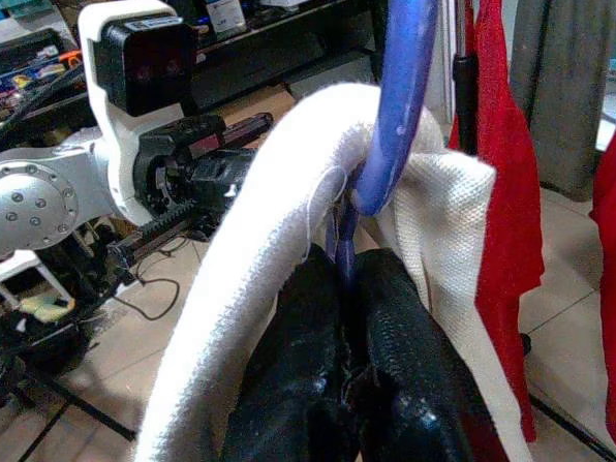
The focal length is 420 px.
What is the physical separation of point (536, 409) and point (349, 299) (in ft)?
3.08

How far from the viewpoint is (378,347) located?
6.3cm

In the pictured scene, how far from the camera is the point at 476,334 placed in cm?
10.0

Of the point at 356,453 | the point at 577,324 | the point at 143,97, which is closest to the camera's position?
the point at 356,453

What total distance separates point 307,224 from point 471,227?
3.6 centimetres

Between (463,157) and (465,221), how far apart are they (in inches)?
0.49

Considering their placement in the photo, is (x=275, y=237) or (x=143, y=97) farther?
(x=143, y=97)

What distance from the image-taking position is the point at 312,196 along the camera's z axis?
0.07 metres

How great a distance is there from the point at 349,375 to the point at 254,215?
0.091 ft

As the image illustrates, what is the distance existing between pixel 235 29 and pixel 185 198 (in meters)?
1.18

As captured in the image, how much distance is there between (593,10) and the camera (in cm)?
87.3

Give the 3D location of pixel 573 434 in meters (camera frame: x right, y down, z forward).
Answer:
(0.503, 0.386, 0.795)

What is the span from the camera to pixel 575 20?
89.6 centimetres

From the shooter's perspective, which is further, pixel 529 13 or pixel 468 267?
pixel 529 13

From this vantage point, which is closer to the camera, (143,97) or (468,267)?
(468,267)

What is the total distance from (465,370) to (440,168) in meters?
0.04

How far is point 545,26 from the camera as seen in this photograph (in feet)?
3.06

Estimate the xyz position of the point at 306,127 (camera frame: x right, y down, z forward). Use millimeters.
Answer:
(0, -18, 71)

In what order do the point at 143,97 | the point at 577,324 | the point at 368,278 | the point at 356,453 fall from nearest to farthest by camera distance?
the point at 356,453 < the point at 368,278 < the point at 143,97 < the point at 577,324

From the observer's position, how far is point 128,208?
8.22 inches

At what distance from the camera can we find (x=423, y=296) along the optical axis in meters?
0.09

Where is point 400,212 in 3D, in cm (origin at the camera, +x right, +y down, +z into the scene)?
(2.0, -0.4, 8.8)

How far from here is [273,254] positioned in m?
0.06
